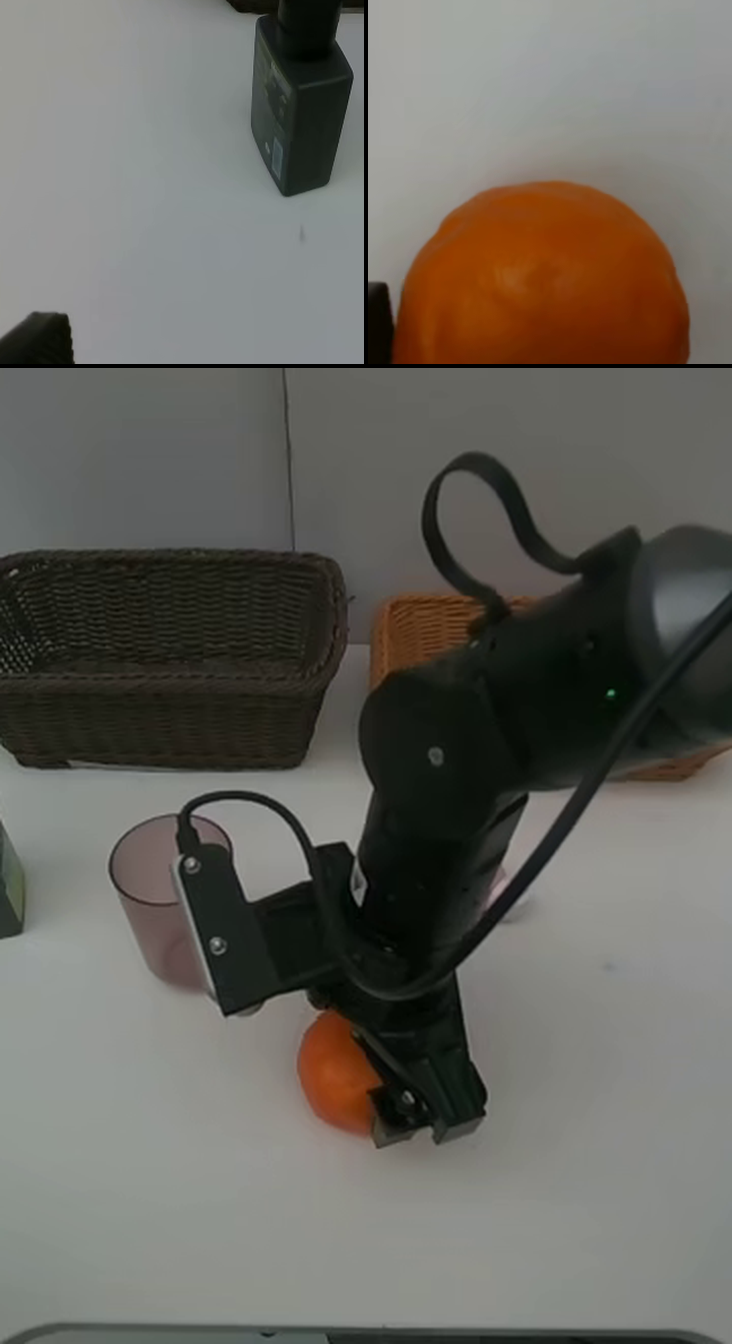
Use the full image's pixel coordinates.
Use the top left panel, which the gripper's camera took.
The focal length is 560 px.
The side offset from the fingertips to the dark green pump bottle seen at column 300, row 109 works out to 26mm to the right.
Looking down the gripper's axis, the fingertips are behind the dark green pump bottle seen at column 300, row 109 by 238mm.
